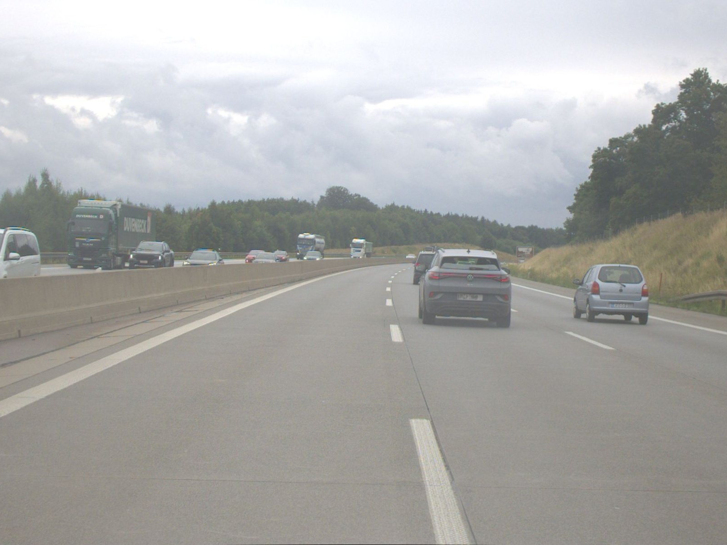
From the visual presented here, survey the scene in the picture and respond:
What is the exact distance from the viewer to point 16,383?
16419mm

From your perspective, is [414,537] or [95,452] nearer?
[414,537]

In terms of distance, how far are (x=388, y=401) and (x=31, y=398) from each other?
3501 mm

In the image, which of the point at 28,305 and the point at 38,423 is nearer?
the point at 38,423

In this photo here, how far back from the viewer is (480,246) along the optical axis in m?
30.8

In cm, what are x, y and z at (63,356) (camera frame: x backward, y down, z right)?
(-2082, 112, -402)

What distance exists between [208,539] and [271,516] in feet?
2.46

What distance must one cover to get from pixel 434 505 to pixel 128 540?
2.07 m

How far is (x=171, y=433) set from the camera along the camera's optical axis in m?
12.5

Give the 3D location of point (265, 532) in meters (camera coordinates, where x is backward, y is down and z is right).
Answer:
(-8.28, 1.37, -0.52)

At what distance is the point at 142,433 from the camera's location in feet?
41.1

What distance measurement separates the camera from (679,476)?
10.8 m

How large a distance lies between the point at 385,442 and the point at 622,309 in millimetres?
24767

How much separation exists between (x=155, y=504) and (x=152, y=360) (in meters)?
10.8

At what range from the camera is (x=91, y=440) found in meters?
12.0

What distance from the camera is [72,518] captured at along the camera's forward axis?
28.1 ft

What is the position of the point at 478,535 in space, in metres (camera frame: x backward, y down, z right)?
(-8.42, 1.41, 0.62)

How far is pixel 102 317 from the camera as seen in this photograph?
97.1 ft

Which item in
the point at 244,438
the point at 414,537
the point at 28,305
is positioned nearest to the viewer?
the point at 414,537

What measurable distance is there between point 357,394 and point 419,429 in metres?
2.97

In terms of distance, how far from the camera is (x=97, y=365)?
735 inches

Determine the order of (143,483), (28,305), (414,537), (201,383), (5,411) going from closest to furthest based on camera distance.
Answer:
(414,537)
(143,483)
(5,411)
(201,383)
(28,305)

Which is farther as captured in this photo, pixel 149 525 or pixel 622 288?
pixel 622 288
